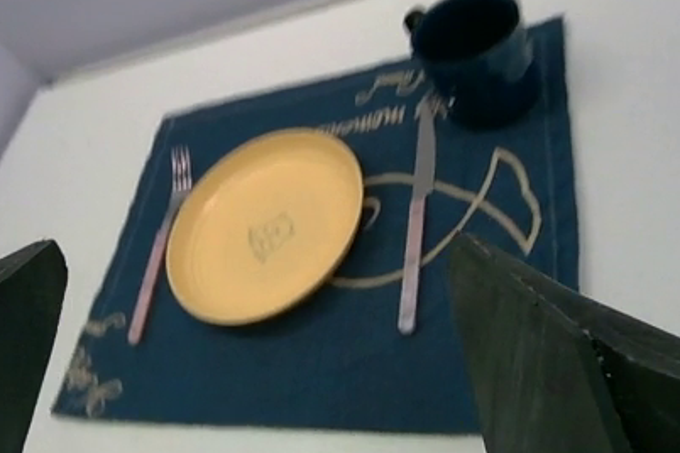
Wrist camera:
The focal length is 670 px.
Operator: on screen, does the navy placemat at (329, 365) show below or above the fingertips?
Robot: Below.
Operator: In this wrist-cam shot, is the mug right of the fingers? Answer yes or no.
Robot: Yes.
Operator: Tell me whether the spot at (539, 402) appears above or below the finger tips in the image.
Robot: Below.
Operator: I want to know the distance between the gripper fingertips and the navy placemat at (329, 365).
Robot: 37.3cm.
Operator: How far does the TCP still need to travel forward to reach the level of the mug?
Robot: 30.3cm.
